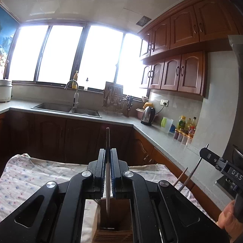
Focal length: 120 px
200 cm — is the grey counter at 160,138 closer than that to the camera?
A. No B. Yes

B. Yes

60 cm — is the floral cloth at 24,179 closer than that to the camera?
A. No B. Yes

B. Yes

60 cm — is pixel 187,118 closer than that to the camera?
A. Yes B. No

B. No

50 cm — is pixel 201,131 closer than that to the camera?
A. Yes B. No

B. No

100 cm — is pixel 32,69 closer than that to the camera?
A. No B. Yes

A. No

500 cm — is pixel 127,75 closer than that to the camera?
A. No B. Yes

B. Yes

